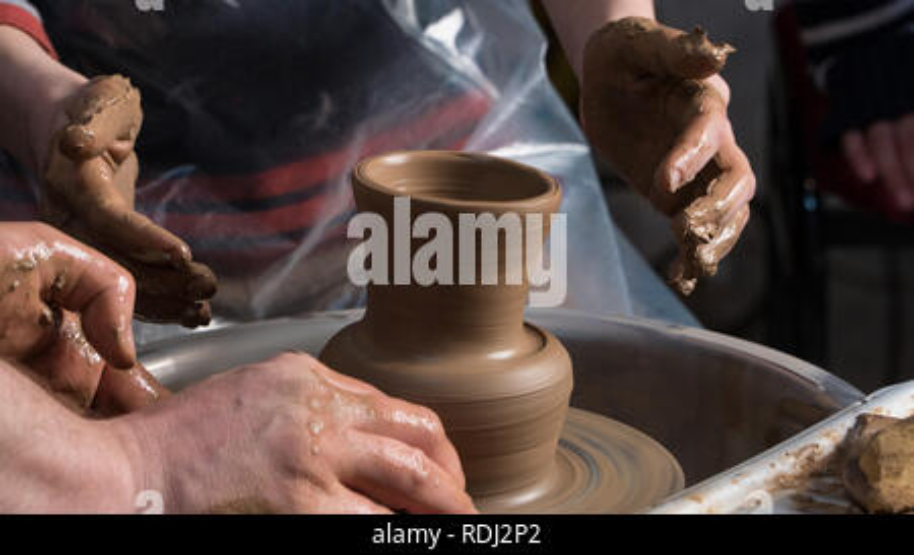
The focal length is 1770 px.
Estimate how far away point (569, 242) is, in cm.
122.0
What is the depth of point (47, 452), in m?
0.712
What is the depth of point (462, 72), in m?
1.233
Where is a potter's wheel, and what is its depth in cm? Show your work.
Position in the image: (604, 383)
Opposite edges: (147, 346), (854, 401)
Span in the image = √((854 - 147)² + (401 - 346)²) = 709 px
Real span ≈ 40.8 cm
Depth = focal length · real span / span in the image = 1770 · 40.8 / 709 = 101.9 cm
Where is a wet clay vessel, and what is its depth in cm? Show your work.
Position in the image: (488, 346)
Opposite edges: (382, 155), (577, 509)
Span in the image = √((577 - 382)² + (509 - 155)²) = 404 px
Real span ≈ 20.1 cm
Depth = focal length · real span / span in the image = 1770 · 20.1 / 404 = 88.1 cm
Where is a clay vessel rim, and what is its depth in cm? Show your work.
Position in the image: (464, 204)
Opposite edges: (352, 171), (561, 194)
Span in the image = √((561 - 352)² + (194 - 171)²) = 210 px
Real span ≈ 10.2 cm
Depth = focal length · real span / span in the image = 1770 · 10.2 / 210 = 86.0 cm
